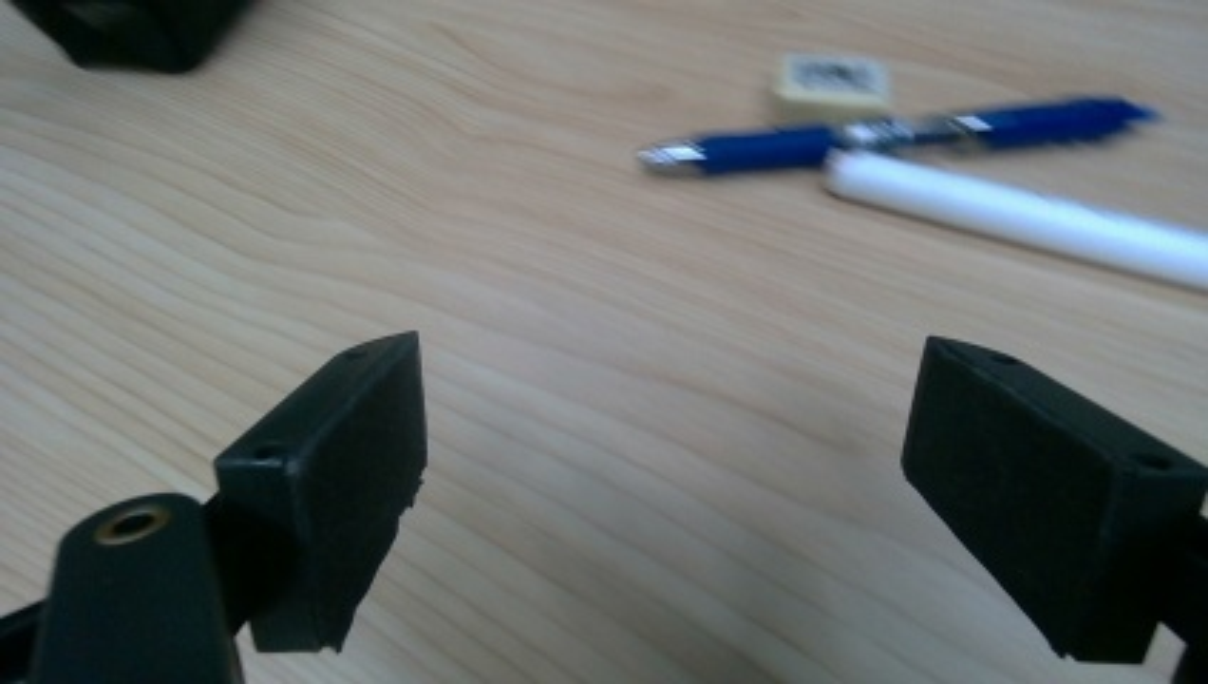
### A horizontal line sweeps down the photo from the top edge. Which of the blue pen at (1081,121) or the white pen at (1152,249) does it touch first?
the blue pen

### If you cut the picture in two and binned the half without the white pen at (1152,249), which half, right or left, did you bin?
left

